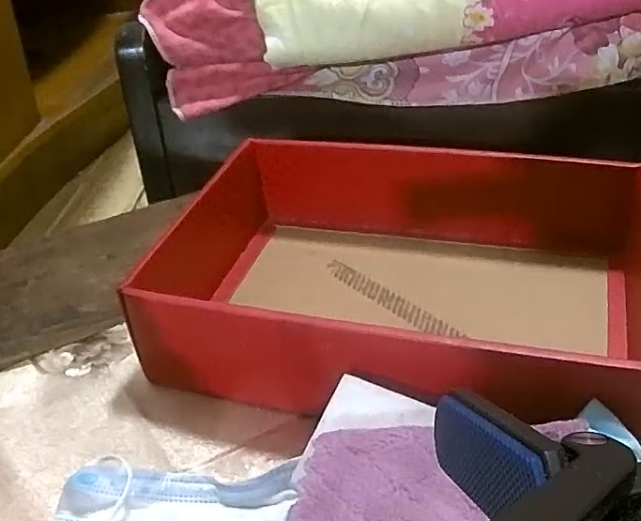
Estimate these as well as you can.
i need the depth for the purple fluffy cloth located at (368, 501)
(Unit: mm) 255
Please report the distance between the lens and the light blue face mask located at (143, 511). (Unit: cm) 30
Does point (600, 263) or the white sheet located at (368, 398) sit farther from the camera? point (600, 263)
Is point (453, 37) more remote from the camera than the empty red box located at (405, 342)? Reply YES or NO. YES
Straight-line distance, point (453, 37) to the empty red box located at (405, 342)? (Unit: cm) 30
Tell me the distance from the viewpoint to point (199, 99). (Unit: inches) 23
